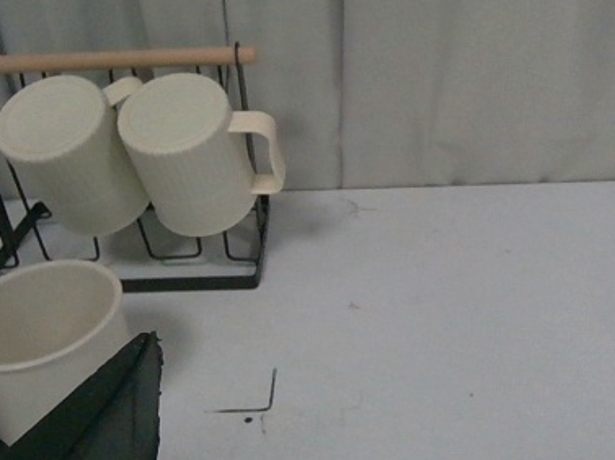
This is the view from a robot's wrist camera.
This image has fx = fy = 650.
I'd like to know which is nearer the camera: pixel (x=317, y=403) or pixel (x=614, y=28).
pixel (x=317, y=403)
How distant is pixel (x=377, y=38) from pixel (x=291, y=406)?
0.307 meters
Under 0.2 meters from the camera, pixel (x=330, y=12)? Reply YES or NO.
NO
Work out how far pixel (x=377, y=38) is from the camera's viewpoint.
0.541 meters
What's the camera's distance to pixel (x=291, y=406)?
0.430 meters
